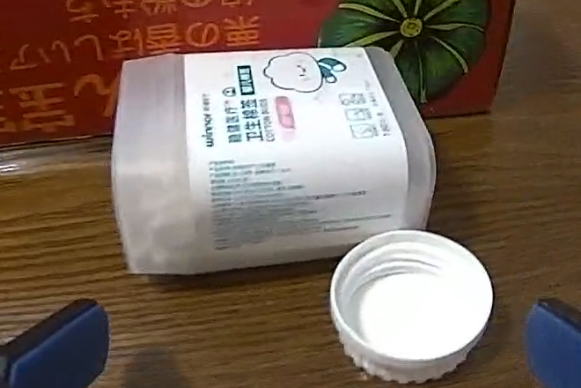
With the toppled plastic tub at column 272, row 161 as the reference, the white cap at column 411, row 318 lies to the right in the picture.
In this shot, the vertical image direction of the white cap at column 411, row 318 with respect to the toppled plastic tub at column 272, row 161 is down.
